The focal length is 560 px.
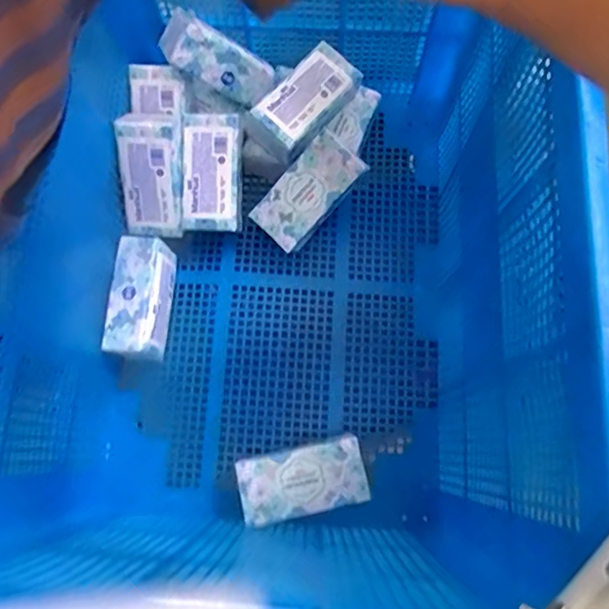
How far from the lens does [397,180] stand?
3.097 feet

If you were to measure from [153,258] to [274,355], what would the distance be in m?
0.233

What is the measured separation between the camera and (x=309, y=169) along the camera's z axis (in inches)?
32.27

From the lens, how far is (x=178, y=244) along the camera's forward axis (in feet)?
2.963

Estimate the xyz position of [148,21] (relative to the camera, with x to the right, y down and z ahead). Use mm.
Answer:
(-223, -405, 803)

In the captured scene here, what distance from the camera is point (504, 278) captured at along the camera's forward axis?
1.950ft

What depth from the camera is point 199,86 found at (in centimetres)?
88.4

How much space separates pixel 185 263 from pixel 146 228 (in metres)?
0.082

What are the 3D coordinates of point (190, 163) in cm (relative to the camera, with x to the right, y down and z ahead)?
(-17.0, -21.1, 83.8)

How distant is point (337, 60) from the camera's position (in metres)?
0.846

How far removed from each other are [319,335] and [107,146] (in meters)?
0.422

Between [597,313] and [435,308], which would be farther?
[435,308]

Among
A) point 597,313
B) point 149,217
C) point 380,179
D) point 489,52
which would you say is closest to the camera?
point 597,313

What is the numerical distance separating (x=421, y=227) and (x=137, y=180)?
0.458 m

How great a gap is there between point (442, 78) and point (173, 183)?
457 millimetres

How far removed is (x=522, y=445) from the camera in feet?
1.714

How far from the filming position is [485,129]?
2.285 ft

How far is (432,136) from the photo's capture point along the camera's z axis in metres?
0.952

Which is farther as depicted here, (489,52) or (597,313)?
(489,52)

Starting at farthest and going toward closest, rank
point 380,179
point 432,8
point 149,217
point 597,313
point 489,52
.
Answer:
point 380,179
point 149,217
point 432,8
point 489,52
point 597,313

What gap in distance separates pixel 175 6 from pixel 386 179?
1.359 ft

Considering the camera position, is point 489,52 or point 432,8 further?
point 432,8

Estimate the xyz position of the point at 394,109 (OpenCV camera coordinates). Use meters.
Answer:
(0.155, -0.336, 0.969)
